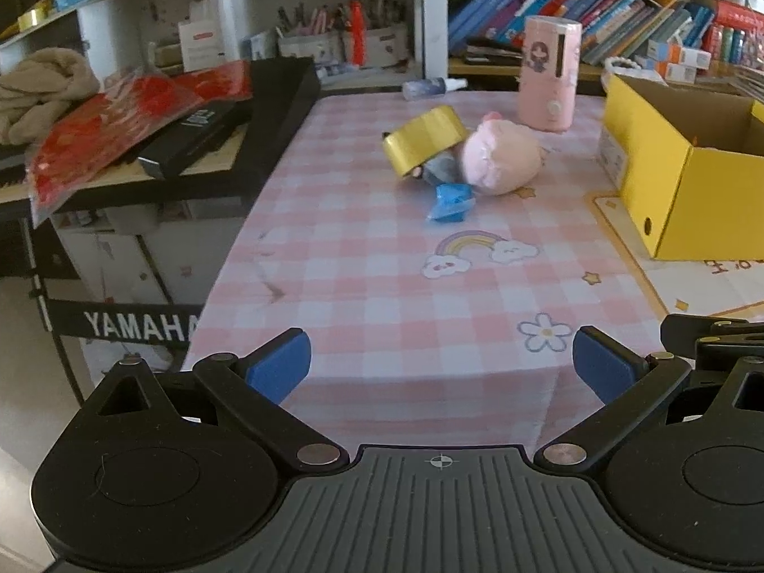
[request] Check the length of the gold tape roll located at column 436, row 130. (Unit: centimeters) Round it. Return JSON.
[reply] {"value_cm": 9}
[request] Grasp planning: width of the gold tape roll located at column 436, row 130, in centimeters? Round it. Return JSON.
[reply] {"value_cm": 4}
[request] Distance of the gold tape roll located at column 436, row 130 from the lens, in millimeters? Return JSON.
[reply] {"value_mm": 420}
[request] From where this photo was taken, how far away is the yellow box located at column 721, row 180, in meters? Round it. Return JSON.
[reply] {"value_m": 0.30}
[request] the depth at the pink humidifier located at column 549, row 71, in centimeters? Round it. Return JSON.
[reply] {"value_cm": 55}
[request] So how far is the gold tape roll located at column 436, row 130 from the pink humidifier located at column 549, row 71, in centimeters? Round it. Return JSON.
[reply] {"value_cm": 23}
